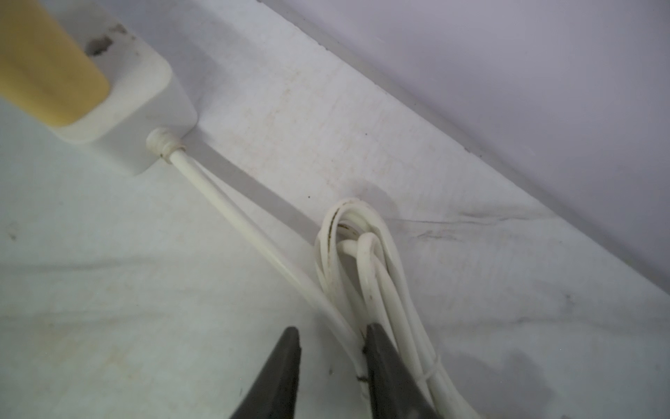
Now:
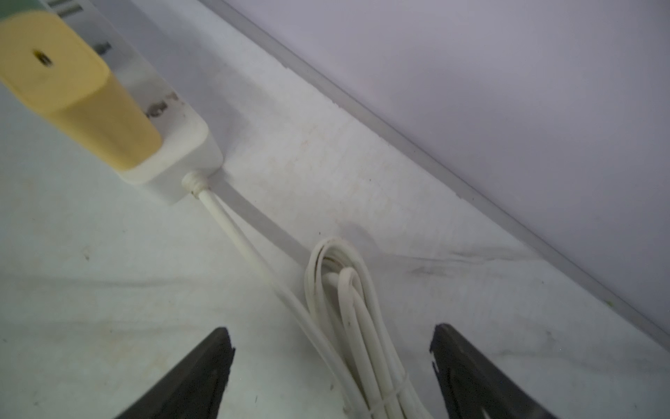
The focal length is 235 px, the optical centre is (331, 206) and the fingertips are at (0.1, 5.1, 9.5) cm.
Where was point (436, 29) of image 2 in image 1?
out of view
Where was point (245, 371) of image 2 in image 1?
[226, 361]
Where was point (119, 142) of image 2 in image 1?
[48, 87]
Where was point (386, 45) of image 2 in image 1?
out of view
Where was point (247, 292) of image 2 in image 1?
[225, 269]
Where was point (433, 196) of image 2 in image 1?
[439, 150]
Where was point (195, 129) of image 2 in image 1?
[154, 71]
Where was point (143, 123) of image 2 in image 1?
[79, 60]
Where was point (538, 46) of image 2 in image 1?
out of view
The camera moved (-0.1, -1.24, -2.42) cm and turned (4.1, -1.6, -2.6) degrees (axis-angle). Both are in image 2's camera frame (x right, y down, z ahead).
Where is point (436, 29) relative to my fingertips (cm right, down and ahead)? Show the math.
Match in image 1: out of view, so can't triangulate
Depth by eye ~ 15.1 cm
Right of the camera ~ 6.7 cm
Down from the camera ~ -10.6 cm
Offset = (right, down, depth) - fingertips = (6.7, -10.6, 15.1) - (0.1, 5.1, 9.5) = (6.6, -15.7, 5.6) cm
Would closing now pinch that exact spot? no
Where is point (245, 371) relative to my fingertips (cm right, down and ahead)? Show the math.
Match in image 1: (226, 361)
Lens distortion: small
Without the rotation = (226, 361) rotated by (-4.1, 1.6, 2.6) degrees = (221, 379)
Parallax in x = 221 - 245 = -24 px
Pixels from centre = 221 - 331 = -110 px
Depth = (focal length * move right - pixels from centre * move ahead) / parallax = (235 * (-0.1) - (-110) * (-2.42)) / (-24) = (-23.5 - 266.2) / (-24) = -289.7 / (-24) = 12.1 cm
Right of the camera ~ -4.5 cm
Down from the camera ~ 7.9 cm
Offset = (right, down, depth) - fingertips = (-4.5, 7.9, 12.1) - (0.1, 5.1, 9.5) = (-4.6, 2.8, 2.6) cm
Would closing now pinch that exact spot? no
